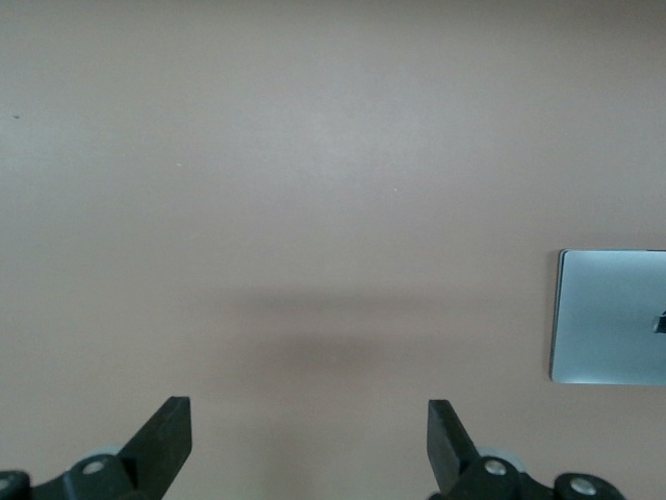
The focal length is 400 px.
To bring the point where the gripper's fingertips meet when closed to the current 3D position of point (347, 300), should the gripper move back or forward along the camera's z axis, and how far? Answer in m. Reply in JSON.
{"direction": "forward", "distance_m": 0.463}

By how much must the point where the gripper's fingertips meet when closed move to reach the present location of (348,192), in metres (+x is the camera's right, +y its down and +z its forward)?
(0.028, -0.156, 0.442)

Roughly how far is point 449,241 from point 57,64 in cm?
64.4

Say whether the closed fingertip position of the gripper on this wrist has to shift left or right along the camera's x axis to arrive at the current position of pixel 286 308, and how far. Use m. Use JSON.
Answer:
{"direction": "left", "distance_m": 0.067}

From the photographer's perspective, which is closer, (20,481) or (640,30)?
(20,481)

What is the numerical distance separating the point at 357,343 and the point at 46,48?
64.6 cm

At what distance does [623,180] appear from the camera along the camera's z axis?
58.9cm

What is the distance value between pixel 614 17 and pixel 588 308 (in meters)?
0.418

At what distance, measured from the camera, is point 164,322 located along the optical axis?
64.3 centimetres

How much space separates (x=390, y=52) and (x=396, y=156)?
148 mm

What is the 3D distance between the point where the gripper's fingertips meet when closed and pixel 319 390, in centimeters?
50.8

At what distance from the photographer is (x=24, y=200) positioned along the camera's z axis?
0.627m

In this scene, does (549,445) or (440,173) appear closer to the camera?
(440,173)

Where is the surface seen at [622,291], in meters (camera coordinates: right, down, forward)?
(0.434, 0.055, 0.605)

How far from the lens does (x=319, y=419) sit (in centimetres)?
65.3

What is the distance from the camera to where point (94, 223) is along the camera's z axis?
0.627 metres

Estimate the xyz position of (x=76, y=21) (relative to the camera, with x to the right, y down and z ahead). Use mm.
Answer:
(-383, -343, 589)

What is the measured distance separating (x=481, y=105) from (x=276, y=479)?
0.675 m

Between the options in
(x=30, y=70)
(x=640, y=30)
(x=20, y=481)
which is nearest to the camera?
(x=20, y=481)

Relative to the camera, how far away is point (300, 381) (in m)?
0.647

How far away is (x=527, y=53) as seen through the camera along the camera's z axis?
57.1 centimetres

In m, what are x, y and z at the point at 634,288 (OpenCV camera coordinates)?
(0.450, 0.050, 0.603)

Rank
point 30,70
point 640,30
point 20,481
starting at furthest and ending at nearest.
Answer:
point 30,70 → point 640,30 → point 20,481

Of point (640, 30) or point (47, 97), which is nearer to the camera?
point (640, 30)

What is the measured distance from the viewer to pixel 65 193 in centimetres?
62.3

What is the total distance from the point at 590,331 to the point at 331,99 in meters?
0.528

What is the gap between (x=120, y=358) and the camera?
2.144ft
